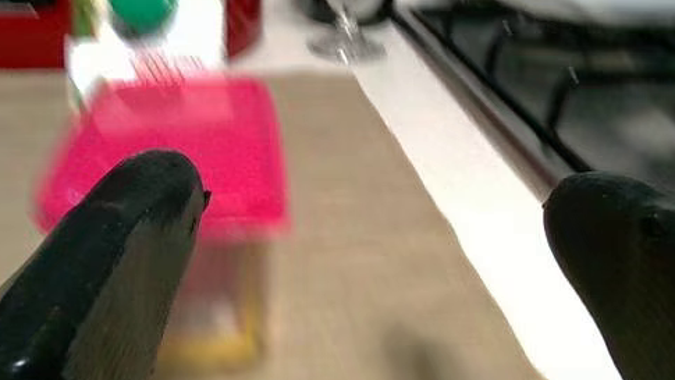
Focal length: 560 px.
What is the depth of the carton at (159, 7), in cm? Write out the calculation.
Real size ≈ 6.5 cm
Endpoints: (73, 9), (223, 6)
Size in the image = √((223 - 73)² + (9 - 6)²) = 150 px
Depth = focal length × real size / size in the image = 560 × 6.5 / 150 = 24.3 cm
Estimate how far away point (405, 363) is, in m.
0.18
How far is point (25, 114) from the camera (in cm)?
33.1
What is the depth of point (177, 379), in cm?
17.1
